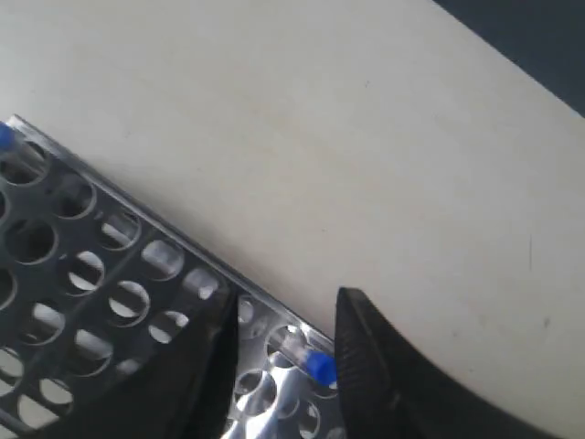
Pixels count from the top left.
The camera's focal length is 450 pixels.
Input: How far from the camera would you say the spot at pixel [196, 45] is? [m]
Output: 0.319
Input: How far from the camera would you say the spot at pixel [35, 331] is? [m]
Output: 0.203
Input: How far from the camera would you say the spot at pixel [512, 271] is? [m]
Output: 0.359
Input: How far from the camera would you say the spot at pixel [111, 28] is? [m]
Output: 0.306
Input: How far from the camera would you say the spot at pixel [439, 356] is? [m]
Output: 0.336
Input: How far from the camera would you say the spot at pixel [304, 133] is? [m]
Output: 0.331
